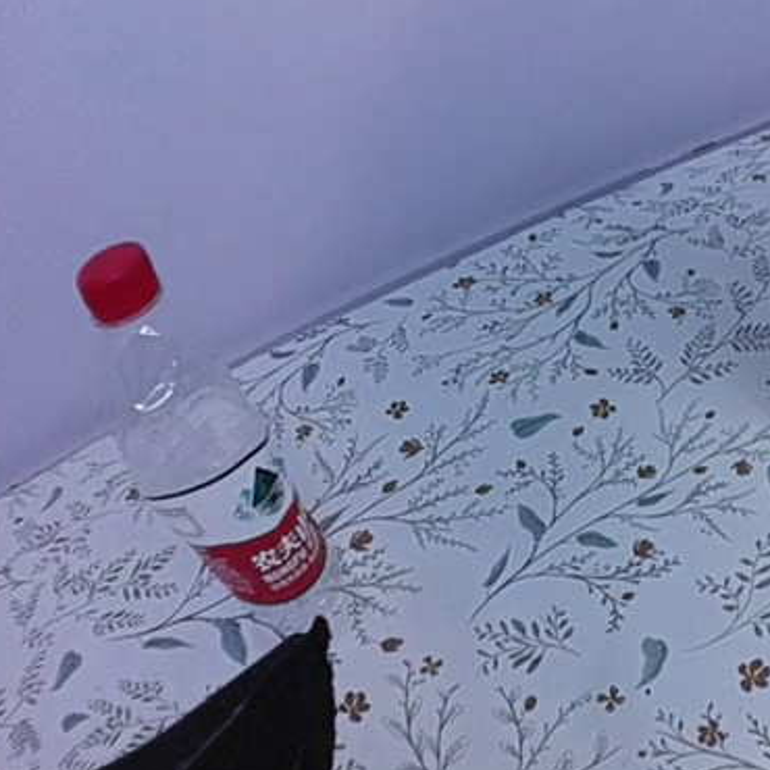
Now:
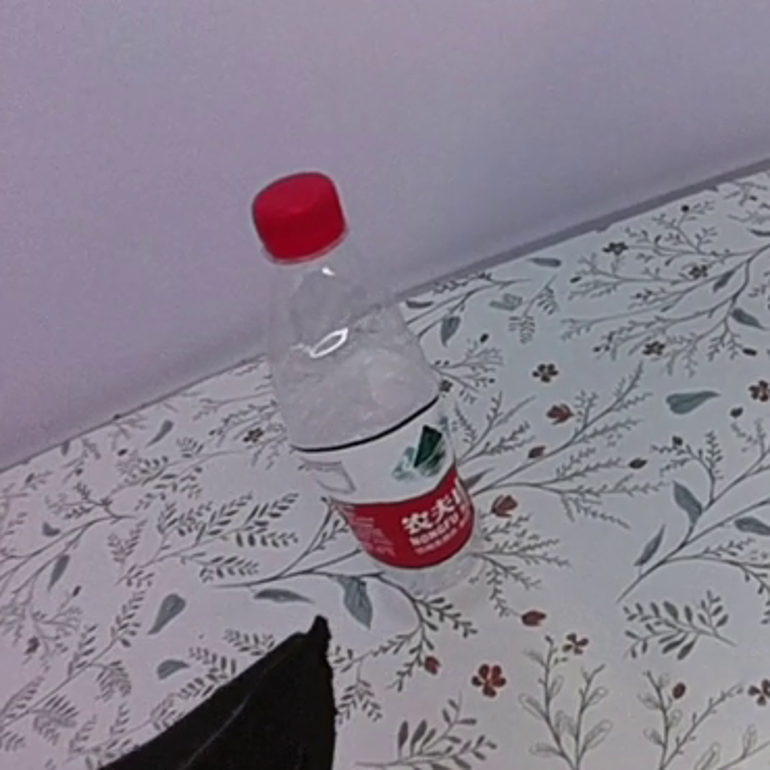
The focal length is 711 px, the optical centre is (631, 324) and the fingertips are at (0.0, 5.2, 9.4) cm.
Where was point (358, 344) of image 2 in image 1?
[199, 396]
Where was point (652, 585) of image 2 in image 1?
[500, 604]
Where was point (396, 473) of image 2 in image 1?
[237, 514]
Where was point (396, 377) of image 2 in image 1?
[234, 424]
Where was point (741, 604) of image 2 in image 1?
[586, 616]
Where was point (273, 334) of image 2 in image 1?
[109, 393]
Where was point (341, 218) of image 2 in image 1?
[155, 281]
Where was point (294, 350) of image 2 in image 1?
[128, 407]
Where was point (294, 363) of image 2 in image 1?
[132, 418]
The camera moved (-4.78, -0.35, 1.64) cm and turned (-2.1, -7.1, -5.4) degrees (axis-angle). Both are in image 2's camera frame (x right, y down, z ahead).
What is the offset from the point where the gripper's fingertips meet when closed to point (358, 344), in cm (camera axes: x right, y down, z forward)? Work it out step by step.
Match in image 1: (199, 396)
Lens distortion: too large to triangulate
Depth by eye ≈ 25.3 cm
Right of the camera ≈ -10.2 cm
Down from the camera ≈ 0.7 cm
Offset = (right, down, depth) − fingertips = (-10.2, 0.7, 25.3) − (0.0, 5.2, 9.4) = (-10.2, -4.5, 15.9) cm
Between the fingers? no
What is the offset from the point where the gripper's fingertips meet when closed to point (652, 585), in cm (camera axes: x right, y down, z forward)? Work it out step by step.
Match in image 1: (500, 604)
Lens distortion: too large to triangulate
Depth by eye ≈ 34.2 cm
Right of the camera ≈ 1.1 cm
Down from the camera ≈ 13.2 cm
Offset = (right, down, depth) − fingertips = (1.1, 13.2, 34.2) − (0.0, 5.2, 9.4) = (1.1, 8.0, 24.8) cm
Between the fingers? no
